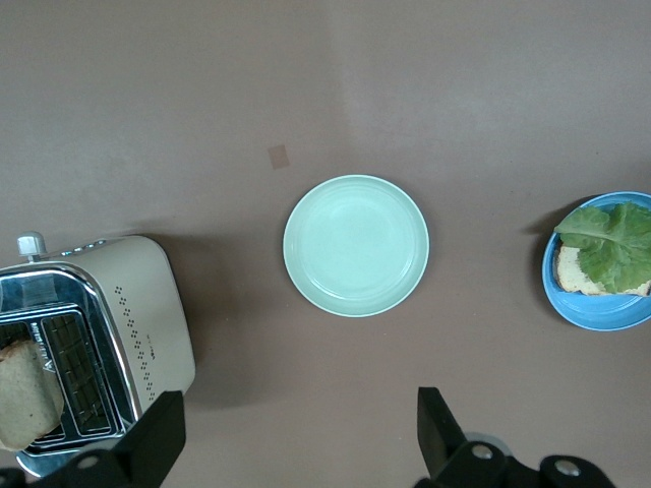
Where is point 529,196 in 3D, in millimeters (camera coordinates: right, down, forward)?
(279, -72, 546)

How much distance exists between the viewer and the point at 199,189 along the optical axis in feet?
1.810

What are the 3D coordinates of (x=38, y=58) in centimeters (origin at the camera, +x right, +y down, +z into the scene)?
(-38.5, -25.2, 51.9)

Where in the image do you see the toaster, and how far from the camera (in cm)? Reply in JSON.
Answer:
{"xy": [142, 314], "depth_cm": 46.4}

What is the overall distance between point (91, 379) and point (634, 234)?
27.23 inches

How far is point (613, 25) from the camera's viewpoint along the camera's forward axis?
499 mm

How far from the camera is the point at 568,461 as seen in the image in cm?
9.6

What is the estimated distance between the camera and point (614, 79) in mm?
512

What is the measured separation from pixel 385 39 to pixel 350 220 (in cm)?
23.9

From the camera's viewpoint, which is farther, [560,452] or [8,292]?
[560,452]

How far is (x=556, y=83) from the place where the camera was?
515 mm

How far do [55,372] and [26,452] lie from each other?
106 mm

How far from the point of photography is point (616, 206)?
1.719 ft

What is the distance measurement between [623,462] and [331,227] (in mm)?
604

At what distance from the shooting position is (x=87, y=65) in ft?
1.705

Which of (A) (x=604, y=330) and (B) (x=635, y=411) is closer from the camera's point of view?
(A) (x=604, y=330)

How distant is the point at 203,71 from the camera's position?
20.43 inches

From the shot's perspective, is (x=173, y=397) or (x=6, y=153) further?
(x=6, y=153)
